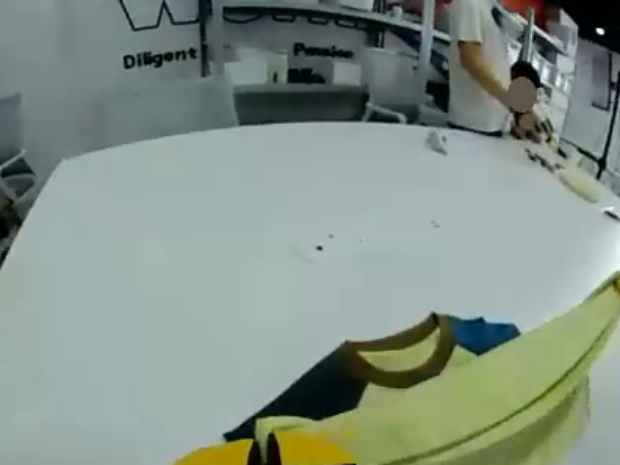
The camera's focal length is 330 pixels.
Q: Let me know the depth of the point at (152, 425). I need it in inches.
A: 8.5 inches
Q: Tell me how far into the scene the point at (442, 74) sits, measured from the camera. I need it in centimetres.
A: 284.6 centimetres
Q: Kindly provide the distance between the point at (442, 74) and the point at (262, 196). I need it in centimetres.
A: 310.7 centimetres
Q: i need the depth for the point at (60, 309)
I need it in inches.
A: 11.9 inches
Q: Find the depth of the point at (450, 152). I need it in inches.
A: 36.4 inches
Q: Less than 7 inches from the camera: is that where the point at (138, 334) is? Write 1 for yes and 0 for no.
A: 0
